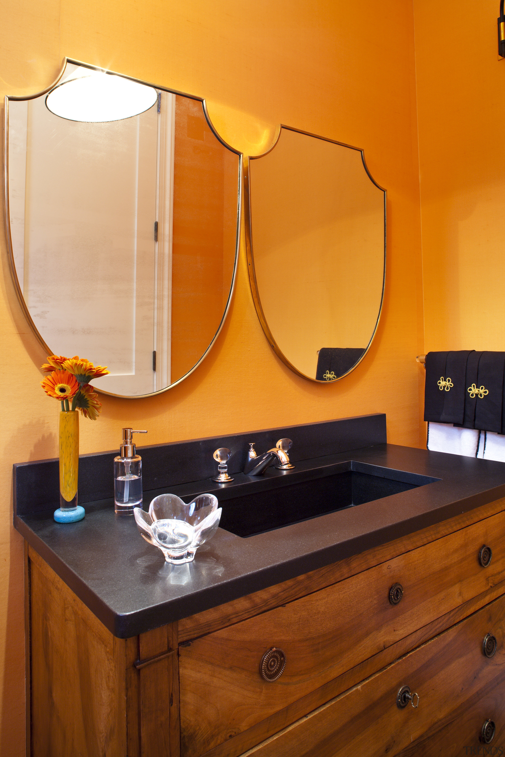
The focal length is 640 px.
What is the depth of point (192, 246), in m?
1.603
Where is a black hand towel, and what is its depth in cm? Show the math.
Pixel: (468, 383)
Opposite edges: (468, 428), (473, 352)
Size in the image = √((473 − 468)² + (428 − 352)²) = 76 px
Physical size ≈ 23.0 cm
Distance from the camera = focal length × physical size ÷ size in the image = 640 × 23.0 ÷ 76 = 193.7 cm
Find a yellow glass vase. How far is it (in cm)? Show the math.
Pixel: (69, 459)
Opposite edges: (68, 509), (69, 410)
Size in the image = √((69 − 68)² + (509 − 410)²) = 99 px
Physical size ≈ 20.1 cm
Distance from the camera = focal length × physical size ÷ size in the image = 640 × 20.1 ÷ 99 = 129.9 cm
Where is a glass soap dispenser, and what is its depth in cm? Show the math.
Pixel: (128, 476)
Opposite edges: (126, 515), (129, 428)
Size in the image = √((129 − 126)² + (515 − 428)²) = 87 px
Physical size ≈ 18.1 cm
Distance from the camera = focal length × physical size ÷ size in the image = 640 × 18.1 ÷ 87 = 133.1 cm
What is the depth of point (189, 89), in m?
1.614
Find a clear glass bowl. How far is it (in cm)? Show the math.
Pixel: (179, 525)
Opposite edges: (139, 530), (219, 518)
Size in the image = √((219 − 139)² + (530 − 518)²) = 81 px
Physical size ≈ 14.4 cm
Distance from the camera = focal length × physical size ÷ size in the image = 640 × 14.4 ÷ 81 = 113.8 cm
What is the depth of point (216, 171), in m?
1.646
